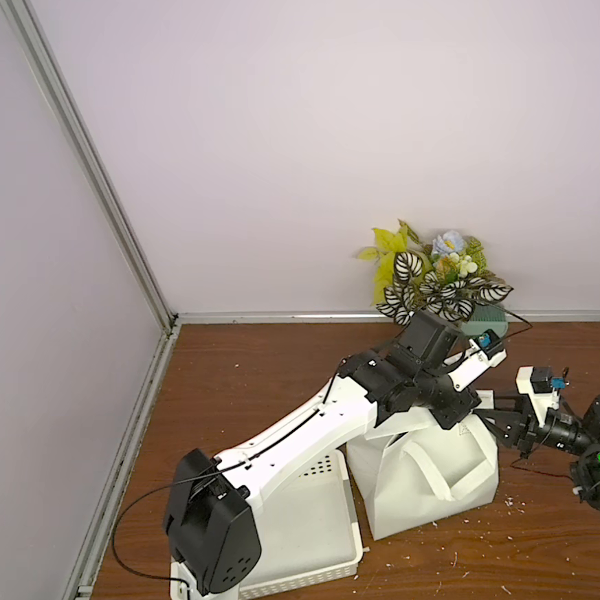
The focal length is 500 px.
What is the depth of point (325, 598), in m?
0.824
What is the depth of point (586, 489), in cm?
70.4
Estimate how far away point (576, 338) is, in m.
1.203
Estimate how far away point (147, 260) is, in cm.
113.7
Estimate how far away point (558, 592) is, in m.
0.829
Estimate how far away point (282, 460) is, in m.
0.497
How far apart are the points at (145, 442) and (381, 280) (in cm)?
59.2
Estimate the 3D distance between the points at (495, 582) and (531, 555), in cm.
8.1
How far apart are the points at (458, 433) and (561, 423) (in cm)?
15.7
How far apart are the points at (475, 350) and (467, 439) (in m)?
0.168
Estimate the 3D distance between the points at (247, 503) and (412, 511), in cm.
43.4
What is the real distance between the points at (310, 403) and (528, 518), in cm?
56.3
